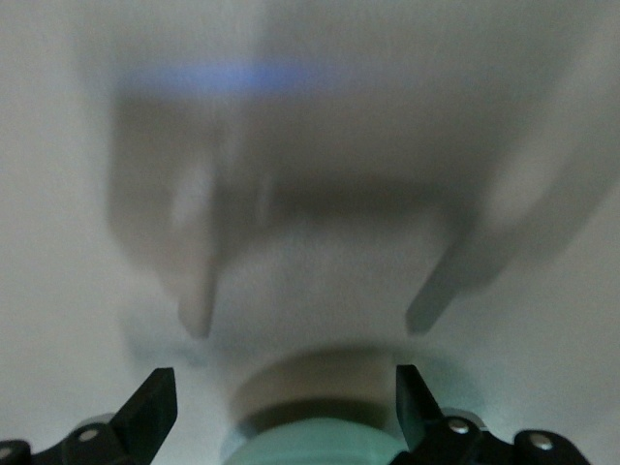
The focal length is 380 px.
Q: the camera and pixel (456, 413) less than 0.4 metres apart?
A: Yes.
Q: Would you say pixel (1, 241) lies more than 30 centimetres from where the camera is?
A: No.
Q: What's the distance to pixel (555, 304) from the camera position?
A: Approximately 15.4 centimetres.
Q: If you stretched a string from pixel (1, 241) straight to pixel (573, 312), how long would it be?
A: Approximately 22.4 centimetres.
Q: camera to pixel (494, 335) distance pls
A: Approximately 16.4 centimetres.
